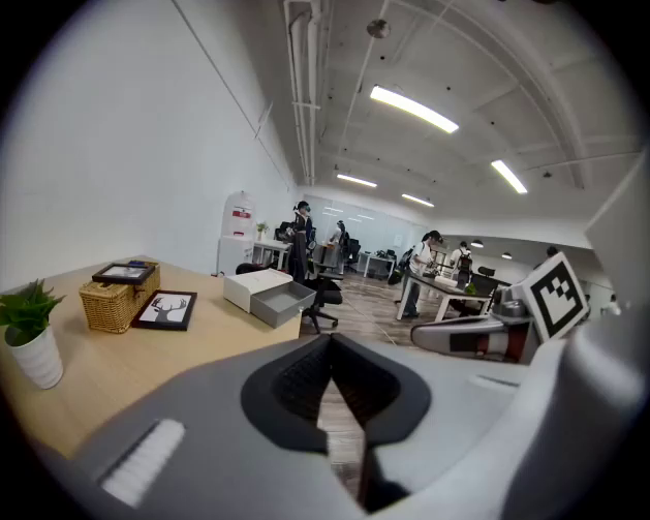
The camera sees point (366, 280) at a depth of 4429 millimeters.
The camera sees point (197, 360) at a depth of 229 millimeters.
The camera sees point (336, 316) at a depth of 2065 millimeters.
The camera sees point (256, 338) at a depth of 356 millimeters.
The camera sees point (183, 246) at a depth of 953 millimeters.
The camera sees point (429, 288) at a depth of 1727 millimeters.
